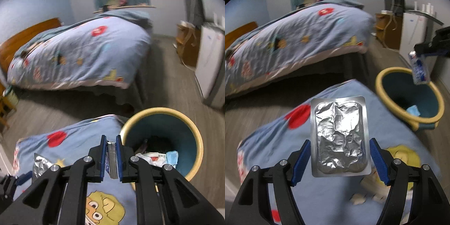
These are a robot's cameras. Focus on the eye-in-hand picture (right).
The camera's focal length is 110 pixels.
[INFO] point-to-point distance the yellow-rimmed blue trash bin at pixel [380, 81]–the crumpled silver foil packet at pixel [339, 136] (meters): 0.27
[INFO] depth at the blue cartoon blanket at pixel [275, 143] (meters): 0.25
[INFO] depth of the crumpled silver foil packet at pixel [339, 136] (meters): 0.11
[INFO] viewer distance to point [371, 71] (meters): 0.79
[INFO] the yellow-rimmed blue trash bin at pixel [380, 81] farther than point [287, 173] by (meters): 0.25
